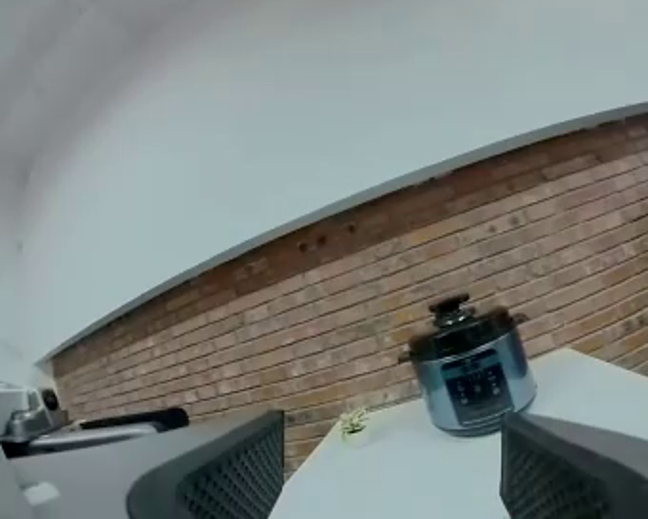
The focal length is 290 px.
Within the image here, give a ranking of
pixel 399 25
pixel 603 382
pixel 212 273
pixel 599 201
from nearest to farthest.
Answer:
pixel 603 382 → pixel 599 201 → pixel 399 25 → pixel 212 273

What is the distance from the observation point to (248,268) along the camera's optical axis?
1.146 m

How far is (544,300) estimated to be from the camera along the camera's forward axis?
0.728 m

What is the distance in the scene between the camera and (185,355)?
48.36 inches

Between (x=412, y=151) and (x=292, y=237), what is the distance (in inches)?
20.75

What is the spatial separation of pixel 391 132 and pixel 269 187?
443 mm

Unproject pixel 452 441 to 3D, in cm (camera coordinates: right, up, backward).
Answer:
(24.8, -37.3, -47.7)

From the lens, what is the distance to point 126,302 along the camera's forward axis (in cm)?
122.1

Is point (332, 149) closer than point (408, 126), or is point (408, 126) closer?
point (408, 126)

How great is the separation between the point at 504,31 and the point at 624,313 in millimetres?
1086

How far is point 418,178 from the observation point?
2.832 feet

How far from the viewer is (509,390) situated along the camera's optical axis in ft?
1.393

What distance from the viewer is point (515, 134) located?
2.328ft

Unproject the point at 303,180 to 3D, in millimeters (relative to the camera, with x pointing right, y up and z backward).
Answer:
(-69, 259, -944)

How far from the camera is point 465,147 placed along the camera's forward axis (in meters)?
0.762

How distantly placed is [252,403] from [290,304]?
434 millimetres

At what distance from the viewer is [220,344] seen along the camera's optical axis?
1.159 m

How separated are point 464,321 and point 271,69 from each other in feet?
3.834

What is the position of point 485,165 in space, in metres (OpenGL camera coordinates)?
(0.536, 0.334, -0.858)

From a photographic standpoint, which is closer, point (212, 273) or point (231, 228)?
point (231, 228)

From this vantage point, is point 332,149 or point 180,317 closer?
point 332,149

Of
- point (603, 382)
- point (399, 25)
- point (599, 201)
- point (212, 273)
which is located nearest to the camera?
point (603, 382)

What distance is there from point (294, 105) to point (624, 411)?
4.079ft
